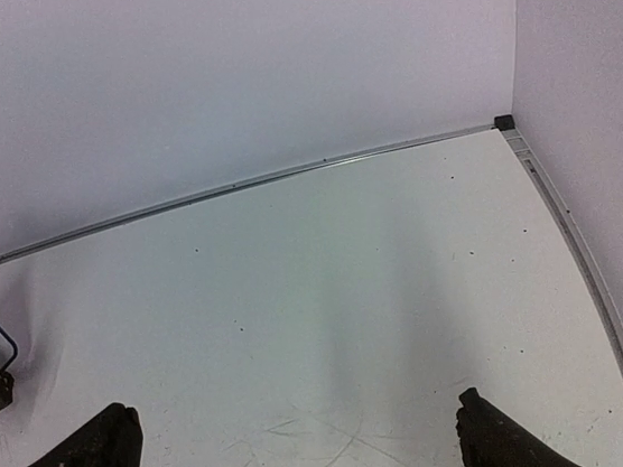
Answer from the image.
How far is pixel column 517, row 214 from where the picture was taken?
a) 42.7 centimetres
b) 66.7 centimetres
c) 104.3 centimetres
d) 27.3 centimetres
a) 42.7 centimetres
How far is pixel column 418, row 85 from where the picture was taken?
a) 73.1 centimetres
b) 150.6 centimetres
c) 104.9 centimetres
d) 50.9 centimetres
d) 50.9 centimetres
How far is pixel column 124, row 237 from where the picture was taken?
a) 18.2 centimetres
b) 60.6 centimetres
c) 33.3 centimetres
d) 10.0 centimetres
b) 60.6 centimetres
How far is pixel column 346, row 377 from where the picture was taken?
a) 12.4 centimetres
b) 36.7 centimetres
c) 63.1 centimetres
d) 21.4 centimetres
b) 36.7 centimetres
